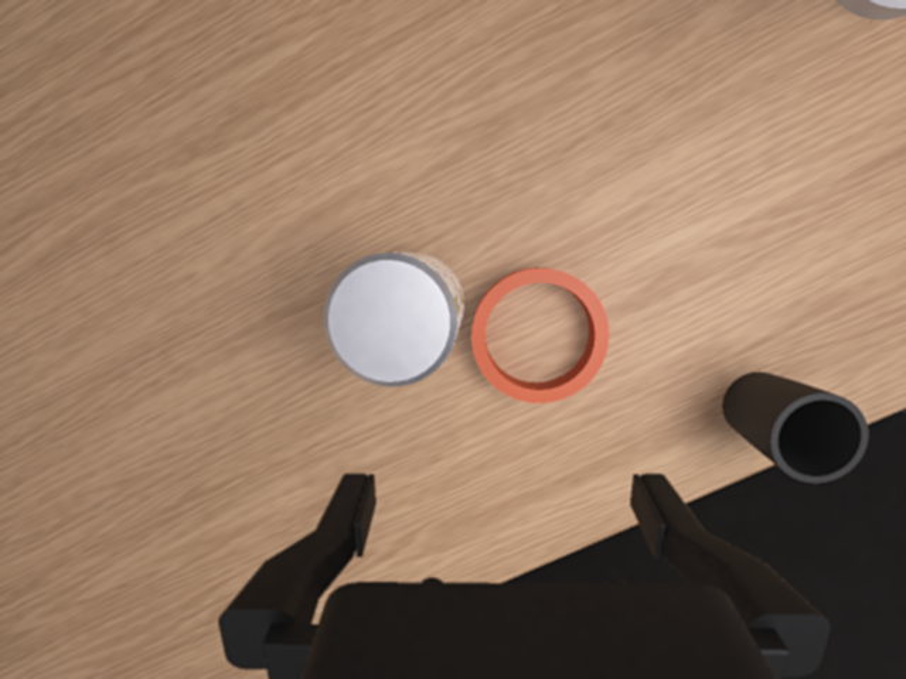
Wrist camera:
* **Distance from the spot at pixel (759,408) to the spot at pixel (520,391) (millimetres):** 153
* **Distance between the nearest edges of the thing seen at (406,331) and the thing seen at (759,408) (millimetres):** 198
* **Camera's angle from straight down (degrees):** 10
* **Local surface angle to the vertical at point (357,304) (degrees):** 90
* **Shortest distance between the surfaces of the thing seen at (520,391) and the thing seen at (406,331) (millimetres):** 8
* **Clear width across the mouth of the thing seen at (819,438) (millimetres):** 48
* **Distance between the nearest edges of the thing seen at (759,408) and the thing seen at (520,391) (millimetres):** 97
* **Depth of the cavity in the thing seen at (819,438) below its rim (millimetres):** 72
